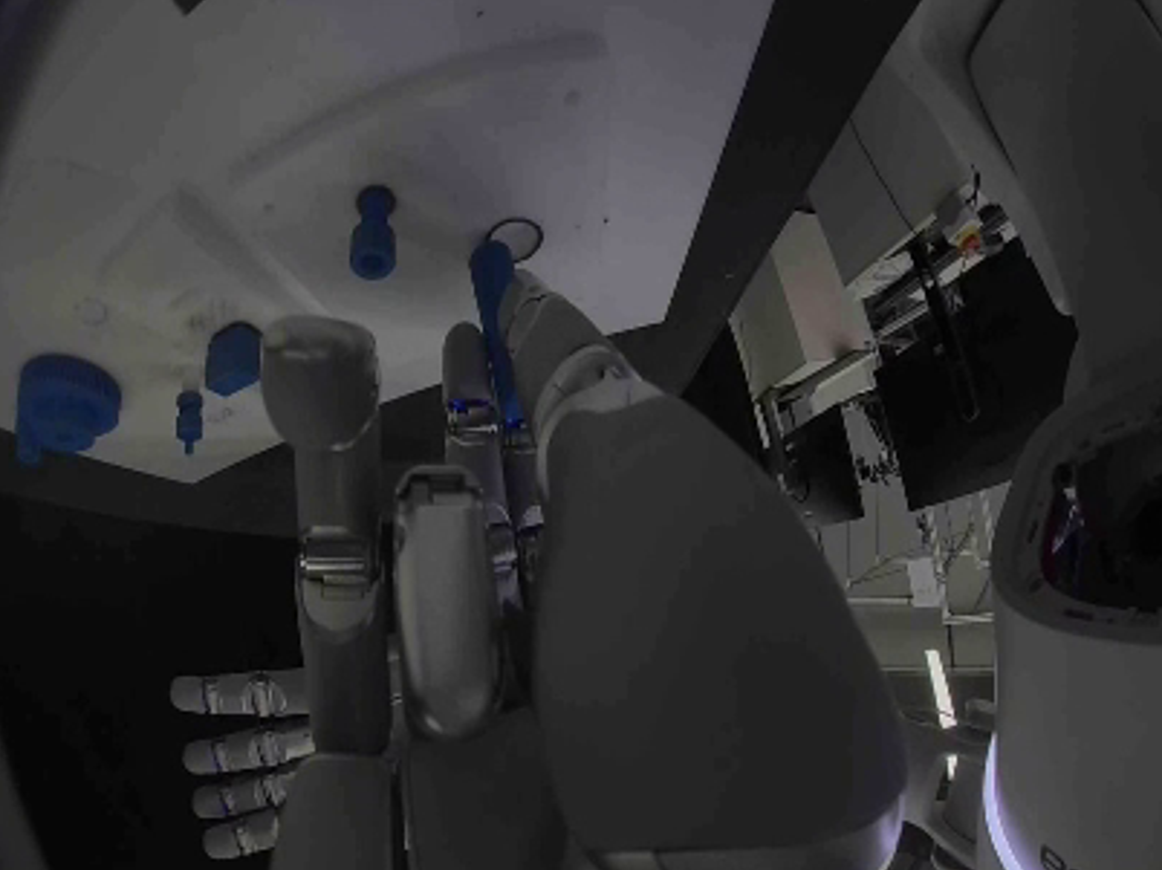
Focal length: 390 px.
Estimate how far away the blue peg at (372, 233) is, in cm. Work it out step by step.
Real size ~ 2.4 cm
Edge pixels: (372, 186), (372, 281)
Apparent size = 281 - 186 = 95 px
Depth = focal length * real size / apparent size = 390 * 2.4 / 95 = 9.9 cm
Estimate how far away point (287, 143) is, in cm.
6.8
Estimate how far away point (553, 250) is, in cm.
14.7
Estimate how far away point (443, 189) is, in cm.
10.3
